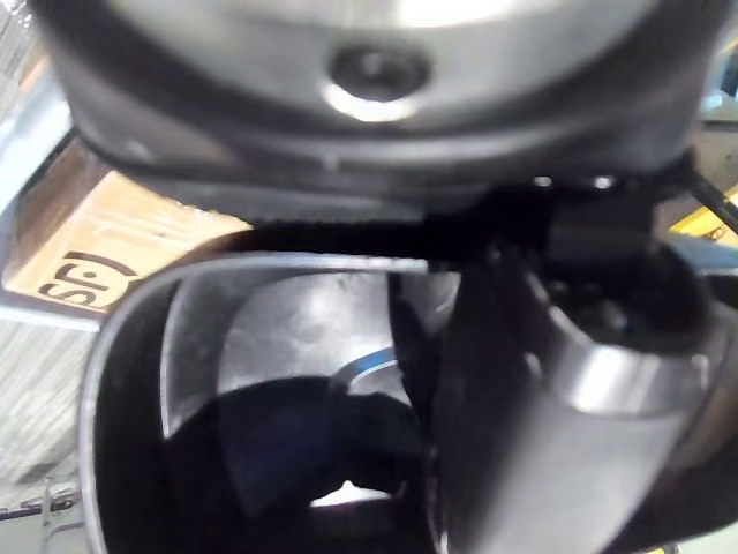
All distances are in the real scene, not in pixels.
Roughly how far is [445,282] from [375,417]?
0.176ft

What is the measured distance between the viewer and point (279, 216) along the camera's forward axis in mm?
60

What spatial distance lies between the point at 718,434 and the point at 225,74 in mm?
184

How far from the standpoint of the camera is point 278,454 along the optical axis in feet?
0.368

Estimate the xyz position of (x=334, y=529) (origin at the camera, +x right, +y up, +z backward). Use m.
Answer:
(-0.016, -0.076, -0.115)

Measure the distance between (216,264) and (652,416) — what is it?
0.070 meters

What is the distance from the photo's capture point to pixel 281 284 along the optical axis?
9.3 cm

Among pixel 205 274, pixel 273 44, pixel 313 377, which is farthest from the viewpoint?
pixel 313 377

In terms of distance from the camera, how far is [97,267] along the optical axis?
0.317 meters

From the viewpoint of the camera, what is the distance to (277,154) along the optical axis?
48mm

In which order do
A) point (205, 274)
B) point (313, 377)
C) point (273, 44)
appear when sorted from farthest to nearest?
point (313, 377), point (205, 274), point (273, 44)

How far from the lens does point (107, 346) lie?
6.6 centimetres

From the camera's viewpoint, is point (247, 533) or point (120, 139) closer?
point (120, 139)

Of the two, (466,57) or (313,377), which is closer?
(466,57)

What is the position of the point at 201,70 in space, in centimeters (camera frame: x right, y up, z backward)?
(-2.3, 2.9, -4.3)

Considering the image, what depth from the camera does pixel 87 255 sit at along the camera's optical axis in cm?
30.5

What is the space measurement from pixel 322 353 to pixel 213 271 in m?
0.042

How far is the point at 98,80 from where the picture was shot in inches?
1.72

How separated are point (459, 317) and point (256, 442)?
3.29 inches

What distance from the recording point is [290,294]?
0.096 meters

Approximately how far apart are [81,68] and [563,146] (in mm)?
64

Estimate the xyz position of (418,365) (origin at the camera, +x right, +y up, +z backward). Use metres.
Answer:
(0.010, -0.020, -0.100)

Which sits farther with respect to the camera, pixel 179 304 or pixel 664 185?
pixel 179 304
